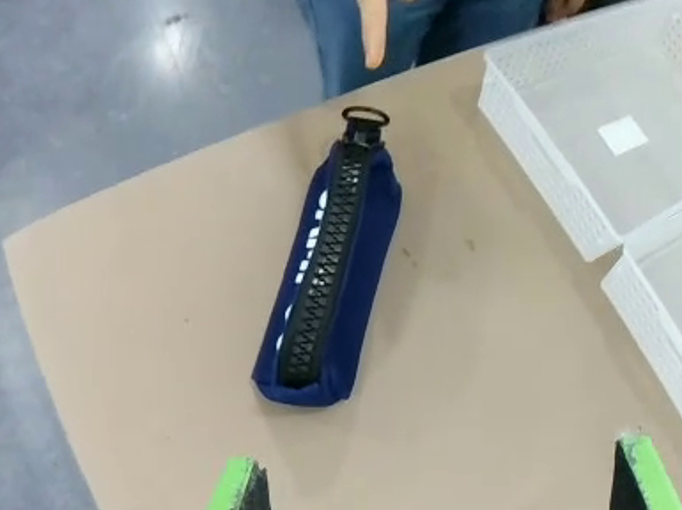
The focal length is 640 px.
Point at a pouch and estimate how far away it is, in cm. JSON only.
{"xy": [330, 268], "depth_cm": 43.0}
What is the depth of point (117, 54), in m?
1.634
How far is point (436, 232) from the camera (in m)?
0.559
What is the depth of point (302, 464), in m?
0.466
